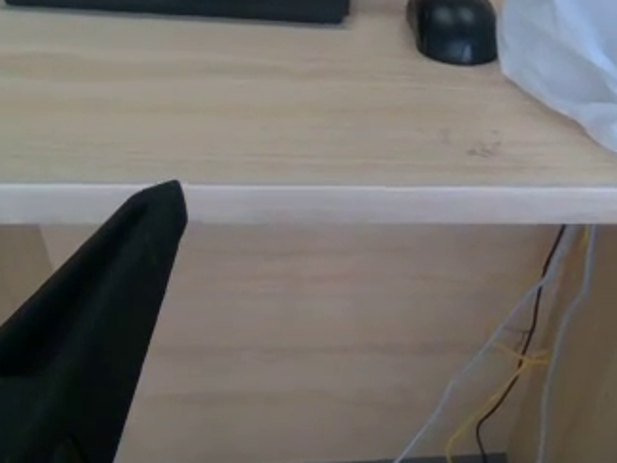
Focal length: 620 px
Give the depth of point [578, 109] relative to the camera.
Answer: About 293 millimeters from the camera.
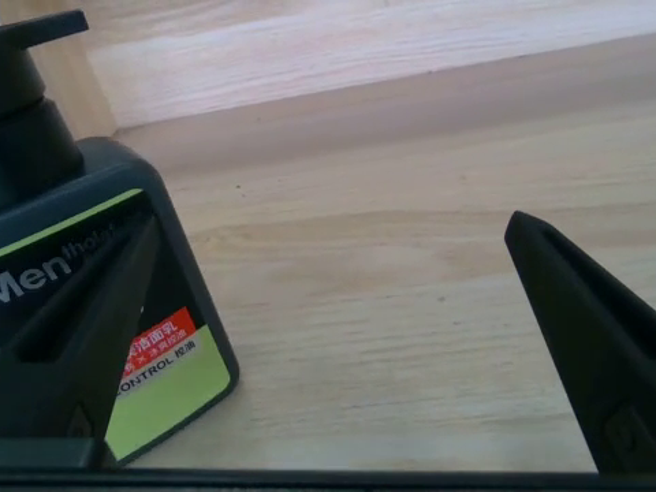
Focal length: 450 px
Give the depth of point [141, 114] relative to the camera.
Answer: About 446 millimeters from the camera.
